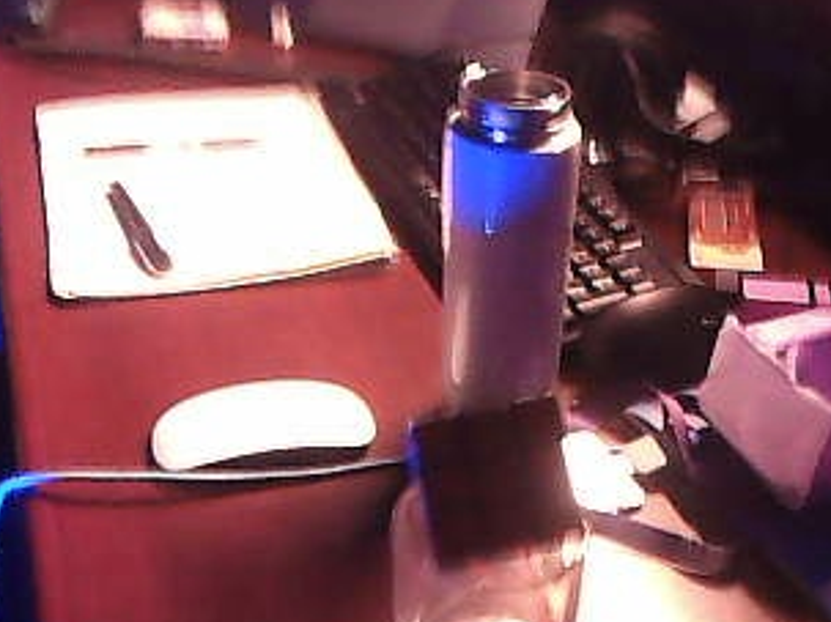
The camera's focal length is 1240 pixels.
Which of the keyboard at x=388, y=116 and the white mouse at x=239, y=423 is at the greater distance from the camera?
Of the pair the keyboard at x=388, y=116 and the white mouse at x=239, y=423, the one farther out is the keyboard.
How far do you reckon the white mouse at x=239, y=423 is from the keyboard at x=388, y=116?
Straight-line distance, the white mouse at x=239, y=423 to the keyboard at x=388, y=116: 424 mm.
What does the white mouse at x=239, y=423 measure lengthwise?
Physically, the white mouse at x=239, y=423 is about 113 mm in length.
